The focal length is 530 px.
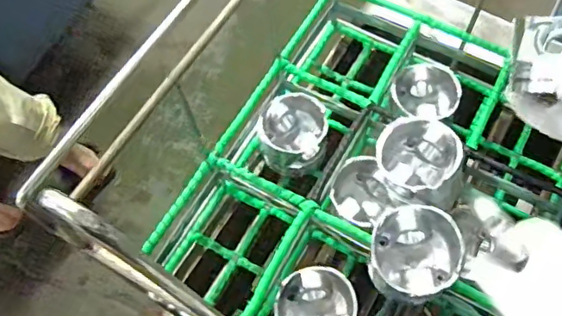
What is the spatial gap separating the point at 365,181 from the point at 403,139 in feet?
0.288

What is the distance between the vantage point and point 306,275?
0.603 meters

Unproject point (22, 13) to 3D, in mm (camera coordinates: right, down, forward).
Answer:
(-639, -361, 1361)

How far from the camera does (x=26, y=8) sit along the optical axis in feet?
4.468

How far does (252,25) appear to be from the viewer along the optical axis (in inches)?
62.22

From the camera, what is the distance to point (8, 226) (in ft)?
5.030

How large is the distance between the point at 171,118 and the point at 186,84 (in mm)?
108

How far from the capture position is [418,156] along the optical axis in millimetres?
605

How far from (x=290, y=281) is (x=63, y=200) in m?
0.375

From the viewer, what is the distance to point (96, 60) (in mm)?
1596

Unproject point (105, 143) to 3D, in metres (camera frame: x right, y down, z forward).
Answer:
(-0.483, -0.041, 1.513)

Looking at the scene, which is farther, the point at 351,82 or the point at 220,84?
the point at 220,84

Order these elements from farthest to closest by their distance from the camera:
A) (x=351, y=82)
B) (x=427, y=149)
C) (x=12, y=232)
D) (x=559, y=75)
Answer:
1. (x=12, y=232)
2. (x=351, y=82)
3. (x=427, y=149)
4. (x=559, y=75)

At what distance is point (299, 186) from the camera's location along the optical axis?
2.390ft

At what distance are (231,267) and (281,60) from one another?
0.272 meters

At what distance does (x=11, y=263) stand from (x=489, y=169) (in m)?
1.290

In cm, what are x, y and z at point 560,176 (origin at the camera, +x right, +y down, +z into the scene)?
(37.1, 2.5, 69.0)

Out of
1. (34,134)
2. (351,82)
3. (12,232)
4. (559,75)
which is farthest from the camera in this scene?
(12,232)

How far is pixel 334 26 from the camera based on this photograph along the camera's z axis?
82.8 centimetres

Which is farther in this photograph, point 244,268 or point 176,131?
point 176,131

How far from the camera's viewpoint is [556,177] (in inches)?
27.28

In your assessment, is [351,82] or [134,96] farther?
[134,96]

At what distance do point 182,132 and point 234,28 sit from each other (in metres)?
0.340
